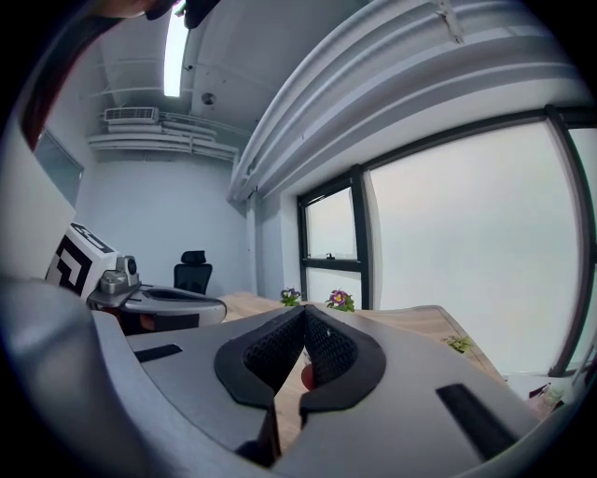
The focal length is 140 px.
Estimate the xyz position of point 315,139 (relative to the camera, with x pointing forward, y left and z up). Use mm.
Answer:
(1107, -103, 876)

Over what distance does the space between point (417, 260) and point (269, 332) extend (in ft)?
3.697

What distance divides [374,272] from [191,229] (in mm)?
2611

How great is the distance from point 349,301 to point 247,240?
2.026m

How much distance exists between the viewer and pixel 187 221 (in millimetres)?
1917

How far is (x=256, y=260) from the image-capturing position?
2.156 metres

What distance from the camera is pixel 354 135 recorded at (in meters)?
0.858

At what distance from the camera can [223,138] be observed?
1985 millimetres

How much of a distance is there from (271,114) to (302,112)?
0.709 ft

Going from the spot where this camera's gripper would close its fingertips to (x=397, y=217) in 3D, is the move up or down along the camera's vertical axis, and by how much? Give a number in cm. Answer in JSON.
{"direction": "up", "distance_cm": 21.0}

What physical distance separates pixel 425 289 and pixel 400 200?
2.224 ft

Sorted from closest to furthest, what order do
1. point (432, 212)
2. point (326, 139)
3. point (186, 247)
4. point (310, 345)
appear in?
point (310, 345), point (432, 212), point (326, 139), point (186, 247)

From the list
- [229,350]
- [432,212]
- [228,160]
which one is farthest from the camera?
[228,160]

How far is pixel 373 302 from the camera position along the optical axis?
106.9 cm

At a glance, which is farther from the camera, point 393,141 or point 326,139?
point 326,139

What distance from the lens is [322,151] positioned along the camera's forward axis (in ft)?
3.713

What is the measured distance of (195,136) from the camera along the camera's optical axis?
1.643 metres

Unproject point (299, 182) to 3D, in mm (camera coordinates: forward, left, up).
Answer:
(1487, 47, 606)

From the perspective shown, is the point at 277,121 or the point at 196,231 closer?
the point at 277,121

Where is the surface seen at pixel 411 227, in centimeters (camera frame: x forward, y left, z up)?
(86.7, -77.2, 7.4)

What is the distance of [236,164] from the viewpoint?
6.897 feet

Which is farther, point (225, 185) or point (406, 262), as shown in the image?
point (225, 185)

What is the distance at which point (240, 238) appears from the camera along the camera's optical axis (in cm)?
243.2

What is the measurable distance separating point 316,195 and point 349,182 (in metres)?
0.474

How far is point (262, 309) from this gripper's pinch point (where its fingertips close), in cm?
77.4

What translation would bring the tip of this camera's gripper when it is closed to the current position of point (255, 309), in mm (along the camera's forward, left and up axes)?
(642, 280, -368)

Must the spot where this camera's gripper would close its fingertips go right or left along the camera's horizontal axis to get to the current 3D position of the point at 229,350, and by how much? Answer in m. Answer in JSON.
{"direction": "left", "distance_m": 0.027}
